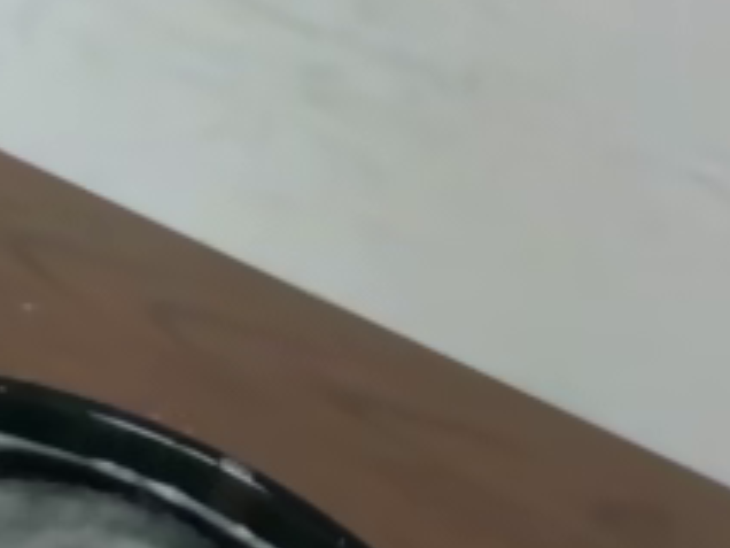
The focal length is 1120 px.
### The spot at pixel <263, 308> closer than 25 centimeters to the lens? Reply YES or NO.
NO

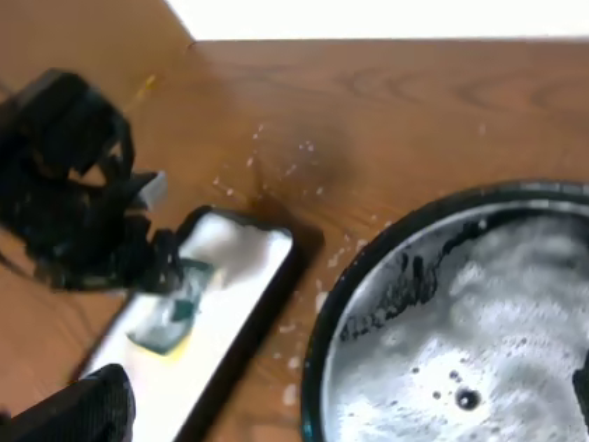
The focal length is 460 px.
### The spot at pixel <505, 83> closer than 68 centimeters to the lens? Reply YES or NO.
YES

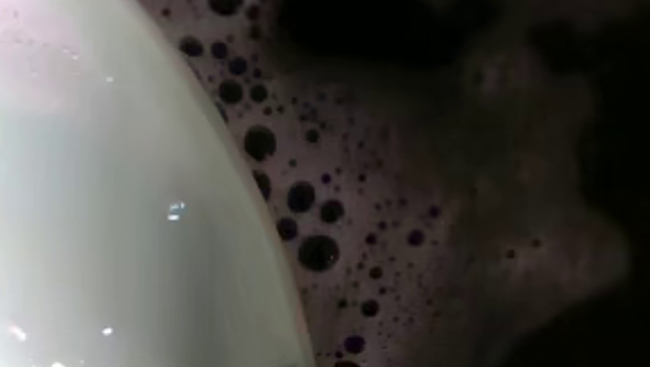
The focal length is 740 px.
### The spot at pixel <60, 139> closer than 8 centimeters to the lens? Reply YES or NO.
NO

